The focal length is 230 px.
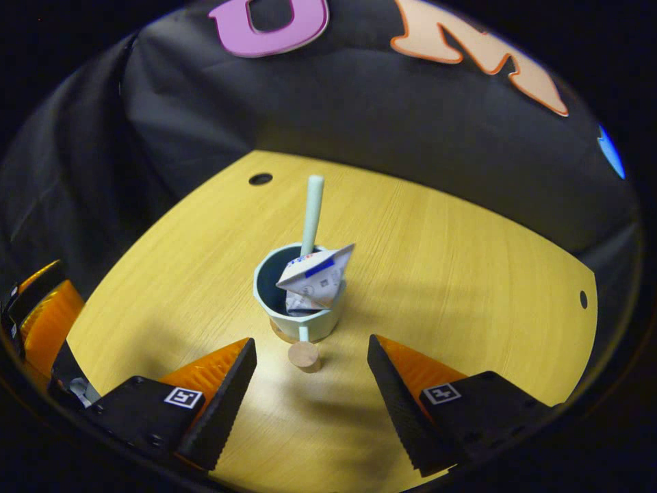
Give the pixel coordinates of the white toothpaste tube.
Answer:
(315,277)

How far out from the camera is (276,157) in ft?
1.675

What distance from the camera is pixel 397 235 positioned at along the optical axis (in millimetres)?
336

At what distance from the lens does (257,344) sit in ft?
0.756

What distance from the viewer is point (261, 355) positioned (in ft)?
0.723

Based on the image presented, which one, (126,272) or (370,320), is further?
(126,272)

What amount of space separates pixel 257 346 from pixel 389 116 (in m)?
0.486

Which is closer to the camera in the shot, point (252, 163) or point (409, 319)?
point (409, 319)

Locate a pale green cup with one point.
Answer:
(302, 311)

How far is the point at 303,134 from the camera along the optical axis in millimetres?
463

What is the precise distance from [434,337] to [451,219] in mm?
243

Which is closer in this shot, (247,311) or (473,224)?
(247,311)

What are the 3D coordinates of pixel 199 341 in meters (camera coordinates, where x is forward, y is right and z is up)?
(0.226, -0.167, -0.141)

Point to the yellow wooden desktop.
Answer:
(454, 274)

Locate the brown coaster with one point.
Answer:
(278,333)

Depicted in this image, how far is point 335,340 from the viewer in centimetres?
23.5

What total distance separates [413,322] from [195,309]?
0.294 m

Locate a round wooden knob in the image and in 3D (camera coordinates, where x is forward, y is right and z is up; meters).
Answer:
(304, 355), at (0.143, -0.017, -0.091)

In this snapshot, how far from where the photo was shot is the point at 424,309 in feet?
0.839

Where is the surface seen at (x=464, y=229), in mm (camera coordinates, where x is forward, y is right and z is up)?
(342, 247, 36)

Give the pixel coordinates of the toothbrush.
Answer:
(312, 212)

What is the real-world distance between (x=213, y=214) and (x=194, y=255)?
0.349 ft

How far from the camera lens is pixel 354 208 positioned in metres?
0.377
